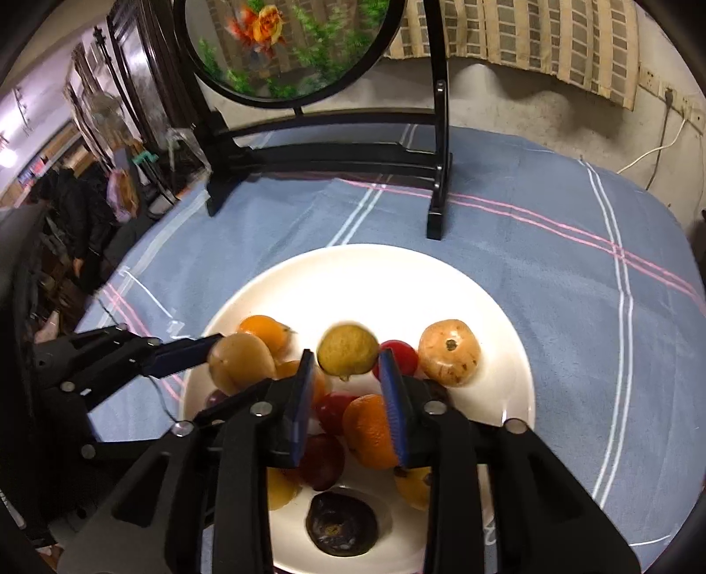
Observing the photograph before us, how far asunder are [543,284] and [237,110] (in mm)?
1461

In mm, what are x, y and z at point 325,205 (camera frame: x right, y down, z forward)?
(-29, -101, 321)

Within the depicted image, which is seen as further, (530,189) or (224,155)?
(224,155)

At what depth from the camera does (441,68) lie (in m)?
0.176

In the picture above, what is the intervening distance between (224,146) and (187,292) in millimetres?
246

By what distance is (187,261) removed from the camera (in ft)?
1.056

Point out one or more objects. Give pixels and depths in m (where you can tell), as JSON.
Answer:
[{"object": "tan fruit", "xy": [449, 353], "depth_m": 0.160}, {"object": "greenish-yellow fruit", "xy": [349, 349], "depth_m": 0.110}, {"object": "red fruit", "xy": [399, 356]}]

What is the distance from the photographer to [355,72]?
0.691ft

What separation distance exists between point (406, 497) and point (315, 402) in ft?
0.277

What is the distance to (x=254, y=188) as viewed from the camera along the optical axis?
38.9 cm

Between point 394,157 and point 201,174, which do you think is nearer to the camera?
point 394,157

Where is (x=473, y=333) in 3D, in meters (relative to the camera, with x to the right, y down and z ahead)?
(0.083, 0.030, 0.168)

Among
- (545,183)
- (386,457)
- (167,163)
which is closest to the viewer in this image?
(386,457)

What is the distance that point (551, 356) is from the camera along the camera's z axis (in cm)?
16.3

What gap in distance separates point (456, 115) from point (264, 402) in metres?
0.975

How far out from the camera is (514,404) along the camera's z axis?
136 millimetres

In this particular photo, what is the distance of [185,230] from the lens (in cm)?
36.7

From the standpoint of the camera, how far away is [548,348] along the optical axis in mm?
168
